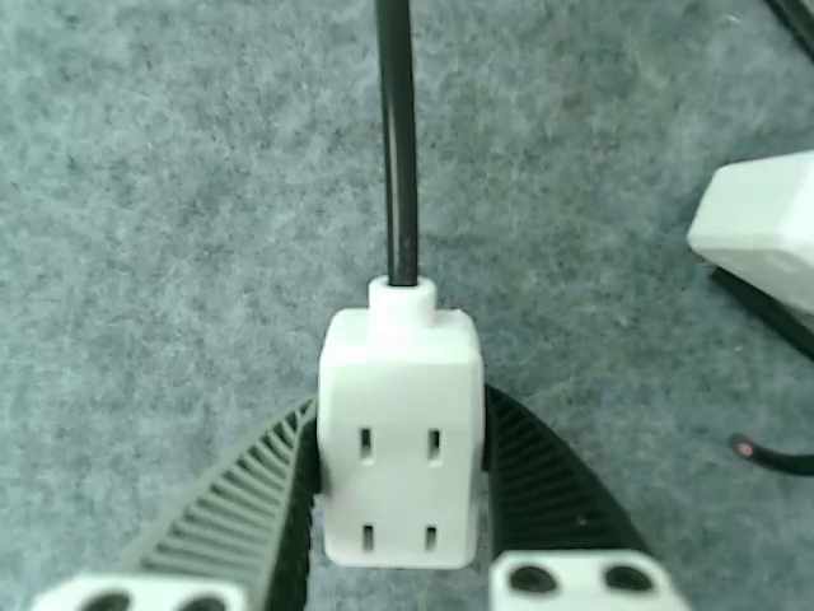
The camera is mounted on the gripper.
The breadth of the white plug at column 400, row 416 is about 3 centimeters.
